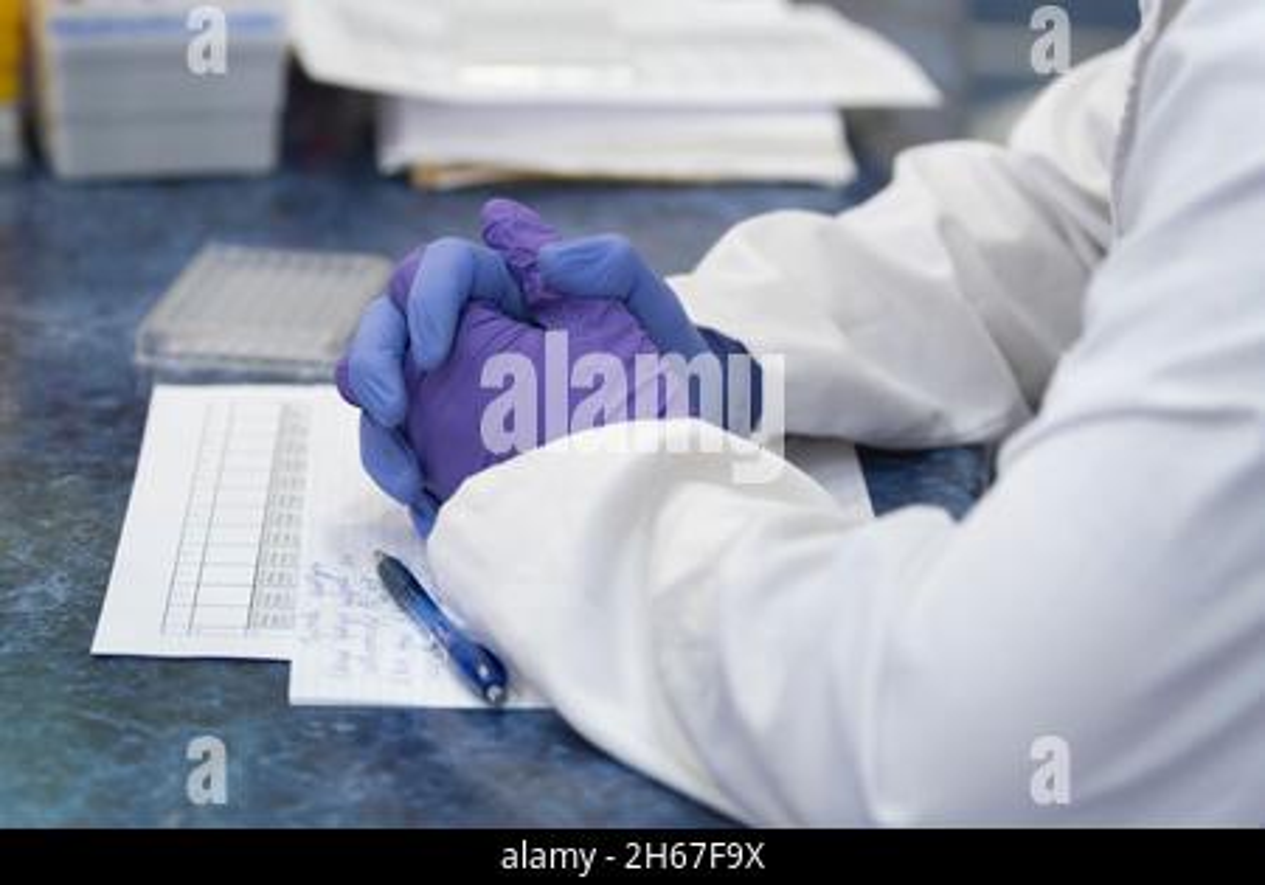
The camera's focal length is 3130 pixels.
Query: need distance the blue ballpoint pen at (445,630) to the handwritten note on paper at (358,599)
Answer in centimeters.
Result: The direct distance between the blue ballpoint pen at (445,630) and the handwritten note on paper at (358,599) works out to 5 centimeters.
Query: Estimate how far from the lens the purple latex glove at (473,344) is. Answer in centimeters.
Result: The distance from the camera to the purple latex glove at (473,344) is 137 centimeters.
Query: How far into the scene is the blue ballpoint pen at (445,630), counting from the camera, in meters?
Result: Looking through the camera, the blue ballpoint pen at (445,630) is about 1.30 meters away.
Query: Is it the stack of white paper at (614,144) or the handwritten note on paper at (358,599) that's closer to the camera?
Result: Of the stack of white paper at (614,144) and the handwritten note on paper at (358,599), the shallower in depth is the handwritten note on paper.
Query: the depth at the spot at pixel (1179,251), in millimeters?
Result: The estimated depth of the spot at pixel (1179,251) from the camera is 1185 millimeters.
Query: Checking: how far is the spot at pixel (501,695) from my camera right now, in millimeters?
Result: The spot at pixel (501,695) has a depth from the camera of 1277 millimeters.
